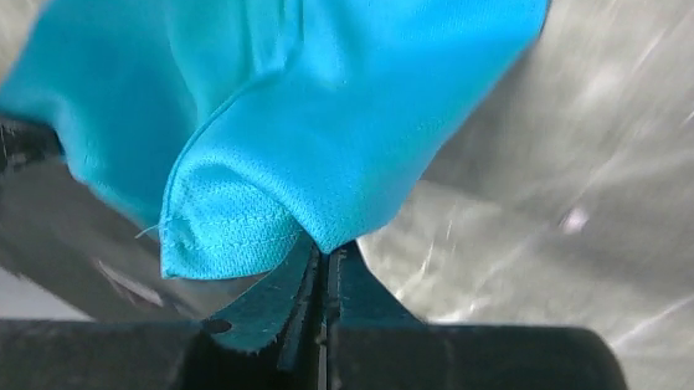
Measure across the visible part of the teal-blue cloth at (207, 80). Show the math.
Real span ≈ 18.1 cm
Opposite edges: (5, 80), (494, 80)
Span in pixels = 494 − 5 = 489 px
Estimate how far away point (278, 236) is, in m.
0.141
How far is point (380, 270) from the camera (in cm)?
22.3
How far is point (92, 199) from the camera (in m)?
0.293
